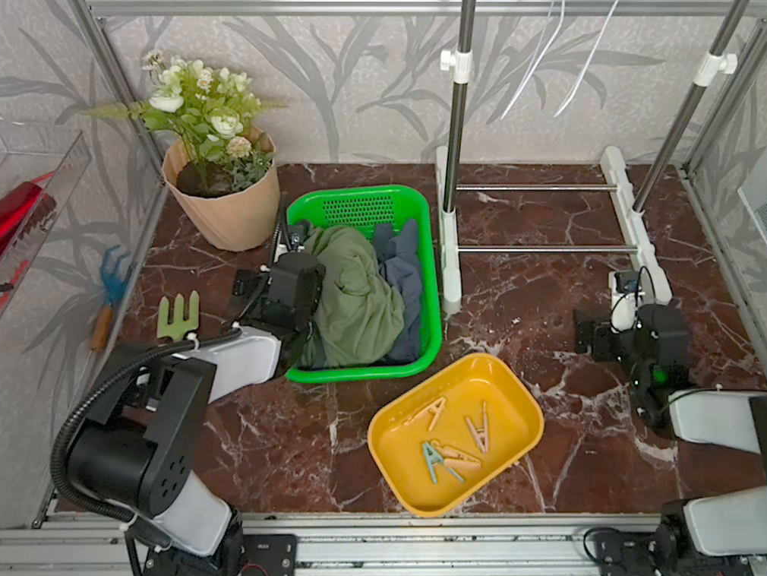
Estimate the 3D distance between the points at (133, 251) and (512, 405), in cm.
80.3
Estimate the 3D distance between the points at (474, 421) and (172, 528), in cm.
46.2
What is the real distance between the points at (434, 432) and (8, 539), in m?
0.613
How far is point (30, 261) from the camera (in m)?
0.678
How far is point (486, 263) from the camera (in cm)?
107.1
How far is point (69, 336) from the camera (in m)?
0.950
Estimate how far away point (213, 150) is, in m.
0.971
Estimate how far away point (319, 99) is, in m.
1.146
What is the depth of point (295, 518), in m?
0.813
